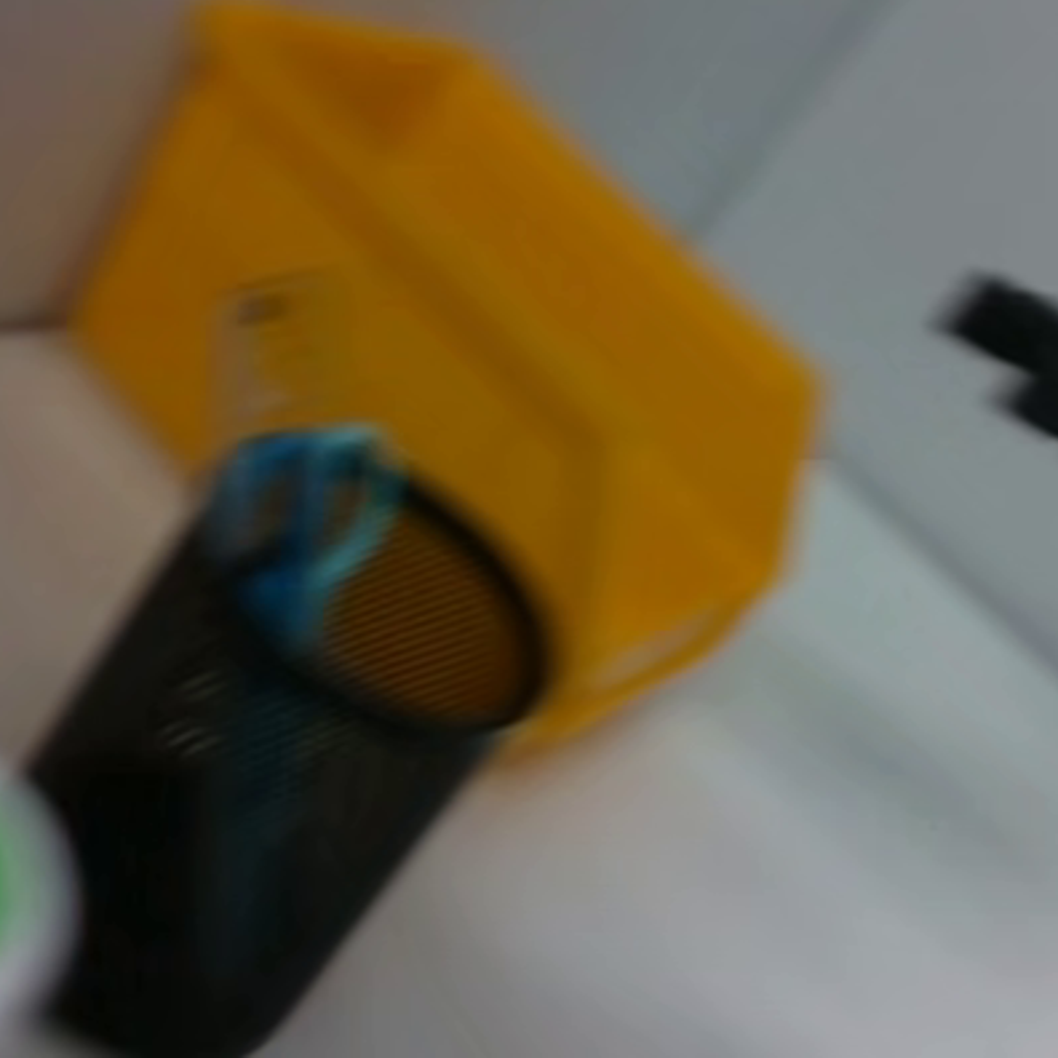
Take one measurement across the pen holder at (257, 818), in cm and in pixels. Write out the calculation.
True size ~ 12.6 cm
Edges: (56, 999), (447, 508)
Apparent size = sqrt((447 - 56)**2 + (999 - 508)**2) = 628 px
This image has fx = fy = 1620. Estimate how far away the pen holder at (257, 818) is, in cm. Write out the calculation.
Distance from the camera = focal length * true size / apparent size = 1620 * 12.6 / 628 = 32.5 cm
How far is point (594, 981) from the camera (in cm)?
42.5
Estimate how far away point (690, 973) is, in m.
0.450
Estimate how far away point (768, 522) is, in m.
0.532
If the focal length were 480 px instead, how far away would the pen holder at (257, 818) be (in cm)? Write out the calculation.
Distance from the camera = focal length * true size / apparent size = 480 * 12.6 / 628 = 9.6 cm
